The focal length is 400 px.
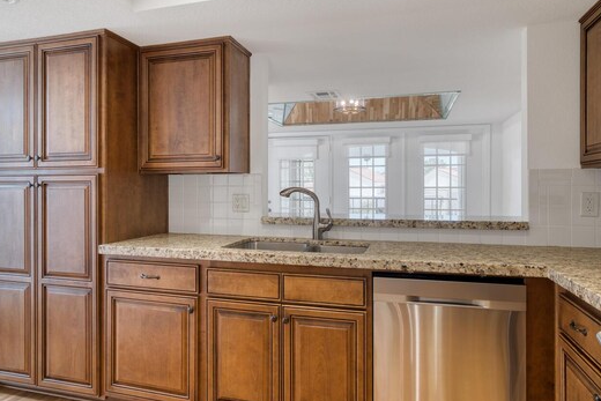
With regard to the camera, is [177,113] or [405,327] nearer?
[405,327]

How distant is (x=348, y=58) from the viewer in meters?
2.73

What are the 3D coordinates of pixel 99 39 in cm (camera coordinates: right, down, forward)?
(-113, -90, 221)

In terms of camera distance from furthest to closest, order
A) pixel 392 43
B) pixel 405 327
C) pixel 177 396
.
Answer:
pixel 392 43 → pixel 177 396 → pixel 405 327

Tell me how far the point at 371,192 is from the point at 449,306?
4.03 metres

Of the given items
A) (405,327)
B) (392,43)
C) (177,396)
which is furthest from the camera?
(392,43)

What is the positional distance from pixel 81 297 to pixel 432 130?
471cm

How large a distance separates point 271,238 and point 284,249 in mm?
125

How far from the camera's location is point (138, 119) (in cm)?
248

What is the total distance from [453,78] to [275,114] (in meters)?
1.96

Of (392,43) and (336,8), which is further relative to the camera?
(392,43)

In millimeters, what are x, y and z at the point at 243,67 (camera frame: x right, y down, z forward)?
(-367, -851, 2535)

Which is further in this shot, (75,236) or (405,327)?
(75,236)

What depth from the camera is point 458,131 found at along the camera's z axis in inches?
213

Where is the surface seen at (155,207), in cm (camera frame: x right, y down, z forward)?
(-98, 5, 268)

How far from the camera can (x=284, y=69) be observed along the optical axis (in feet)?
9.84

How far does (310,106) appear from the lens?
440 centimetres

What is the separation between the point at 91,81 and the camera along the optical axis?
2207 mm

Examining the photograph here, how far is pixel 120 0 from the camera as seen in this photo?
188 cm

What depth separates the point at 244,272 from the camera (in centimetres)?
196

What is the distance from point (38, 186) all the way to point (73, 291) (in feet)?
2.11

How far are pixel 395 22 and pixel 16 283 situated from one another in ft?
8.62

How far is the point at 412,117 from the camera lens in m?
4.64
